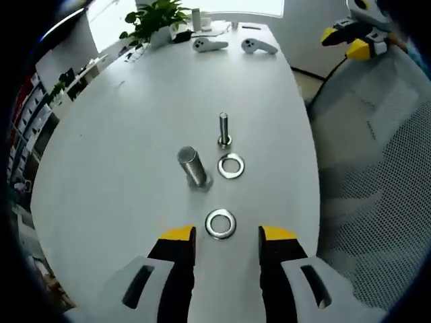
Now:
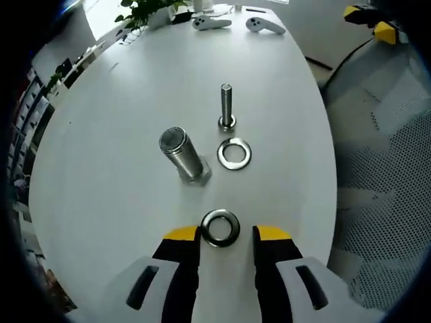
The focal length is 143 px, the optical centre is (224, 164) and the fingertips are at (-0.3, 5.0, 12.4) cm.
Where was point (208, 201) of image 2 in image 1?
[210, 203]
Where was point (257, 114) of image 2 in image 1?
[250, 133]
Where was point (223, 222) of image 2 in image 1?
[223, 219]
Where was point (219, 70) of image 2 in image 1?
[216, 91]
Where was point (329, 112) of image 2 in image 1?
[314, 128]
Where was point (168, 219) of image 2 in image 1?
[173, 220]
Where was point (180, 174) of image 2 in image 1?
[188, 181]
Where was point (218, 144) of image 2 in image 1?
[218, 158]
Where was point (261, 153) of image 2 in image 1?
[254, 165]
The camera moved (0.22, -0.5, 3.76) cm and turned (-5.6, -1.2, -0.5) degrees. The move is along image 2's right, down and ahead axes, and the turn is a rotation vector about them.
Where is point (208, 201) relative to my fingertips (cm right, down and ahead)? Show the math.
In image 1: (210, 203)
Lens distortion: too large to triangulate
Depth by eye ≈ 13.7 cm
Right of the camera ≈ -1.6 cm
Down from the camera ≈ 3.7 cm
Offset = (right, down, depth) - fingertips = (-1.6, 3.7, 13.7) - (-0.3, 5.0, 12.4) = (-1.3, -1.3, 1.3) cm
Is that point where the fingertips would close? maybe
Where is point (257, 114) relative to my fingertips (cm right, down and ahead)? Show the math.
In image 1: (250, 133)
Lens distortion: small
Corrected for the turn = (250, 133) rotated by (5.6, 1.2, 0.5) degrees = (254, 118)
Parallax in y = 118 - 114 = 4 px, too small to triangulate
Depth by eye ≈ 17.2 cm
Right of the camera ≈ 4.2 cm
Down from the camera ≈ -6.3 cm
Offset = (right, down, depth) - fingertips = (4.2, -6.3, 17.2) - (-0.3, 5.0, 12.4) = (4.5, -11.3, 4.8) cm
Is that point where the fingertips would close? no
